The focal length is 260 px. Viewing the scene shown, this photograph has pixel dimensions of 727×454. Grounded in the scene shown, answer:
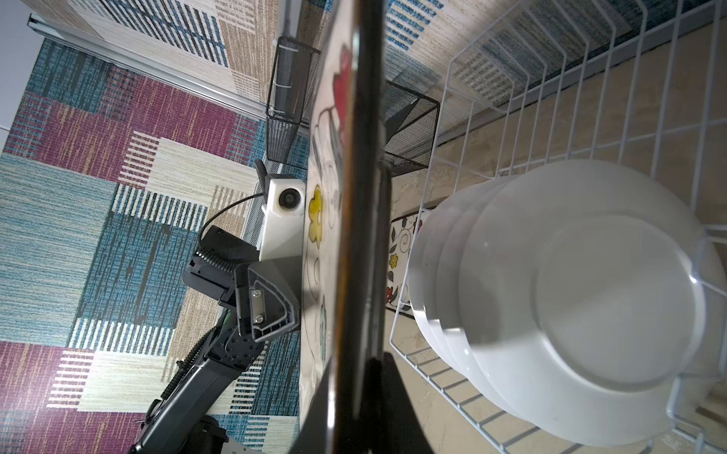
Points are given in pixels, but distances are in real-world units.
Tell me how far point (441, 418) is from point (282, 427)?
61.6 centimetres

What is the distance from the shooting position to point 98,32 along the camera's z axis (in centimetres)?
57.2

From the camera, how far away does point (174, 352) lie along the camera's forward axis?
697mm

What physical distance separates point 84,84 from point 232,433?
961 mm

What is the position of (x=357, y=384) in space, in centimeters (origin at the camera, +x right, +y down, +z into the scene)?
(-0.1, 3.5, 6.2)

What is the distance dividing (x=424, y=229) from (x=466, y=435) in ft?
1.021

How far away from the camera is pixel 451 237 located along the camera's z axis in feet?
0.747

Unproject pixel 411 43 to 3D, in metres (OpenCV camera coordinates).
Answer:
(0.078, -0.281, 0.414)

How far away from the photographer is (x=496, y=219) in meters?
0.199

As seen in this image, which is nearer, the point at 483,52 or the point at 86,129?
the point at 483,52

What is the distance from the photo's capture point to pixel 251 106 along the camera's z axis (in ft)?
2.429

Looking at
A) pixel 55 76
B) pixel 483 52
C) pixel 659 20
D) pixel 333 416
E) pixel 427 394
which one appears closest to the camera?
pixel 333 416

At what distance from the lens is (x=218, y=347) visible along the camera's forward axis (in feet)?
1.016

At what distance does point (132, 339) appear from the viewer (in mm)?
662

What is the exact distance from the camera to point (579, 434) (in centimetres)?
18.1

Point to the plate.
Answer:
(362, 196)

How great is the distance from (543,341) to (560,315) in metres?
0.020

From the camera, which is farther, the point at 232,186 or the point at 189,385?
the point at 232,186
